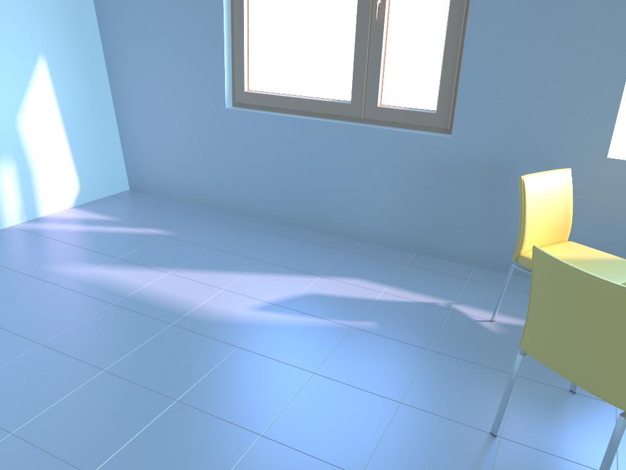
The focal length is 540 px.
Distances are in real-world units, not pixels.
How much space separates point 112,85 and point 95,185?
2.41 feet

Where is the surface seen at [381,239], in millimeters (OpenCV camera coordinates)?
(421, 28, 3317)

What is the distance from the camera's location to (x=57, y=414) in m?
1.85

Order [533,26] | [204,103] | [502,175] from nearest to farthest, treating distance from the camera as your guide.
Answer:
[533,26] < [502,175] < [204,103]

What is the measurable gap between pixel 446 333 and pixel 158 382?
1246 mm

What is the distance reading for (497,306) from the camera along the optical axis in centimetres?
249

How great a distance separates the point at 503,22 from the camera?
2639 millimetres

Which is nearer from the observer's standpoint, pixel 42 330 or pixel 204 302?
pixel 42 330

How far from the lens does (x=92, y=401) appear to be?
1.91 meters

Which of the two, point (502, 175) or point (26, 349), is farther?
point (502, 175)

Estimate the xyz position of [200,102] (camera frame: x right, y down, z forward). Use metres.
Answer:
(-0.75, -0.88, 3.60)

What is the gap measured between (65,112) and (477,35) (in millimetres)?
2636

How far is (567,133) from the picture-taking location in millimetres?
2667

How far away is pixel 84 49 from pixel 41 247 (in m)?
1.47

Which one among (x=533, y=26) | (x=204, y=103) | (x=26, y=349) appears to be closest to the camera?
(x=26, y=349)

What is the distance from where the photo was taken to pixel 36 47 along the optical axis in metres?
3.39

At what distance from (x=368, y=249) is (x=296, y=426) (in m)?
1.58

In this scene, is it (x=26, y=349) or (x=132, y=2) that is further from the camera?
(x=132, y=2)

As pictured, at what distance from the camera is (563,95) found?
262 centimetres

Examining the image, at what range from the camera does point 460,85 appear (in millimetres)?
2822

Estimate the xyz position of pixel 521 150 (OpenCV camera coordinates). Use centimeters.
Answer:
(107, -44, 279)

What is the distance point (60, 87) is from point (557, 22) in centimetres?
299

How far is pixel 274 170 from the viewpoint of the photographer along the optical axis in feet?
11.5
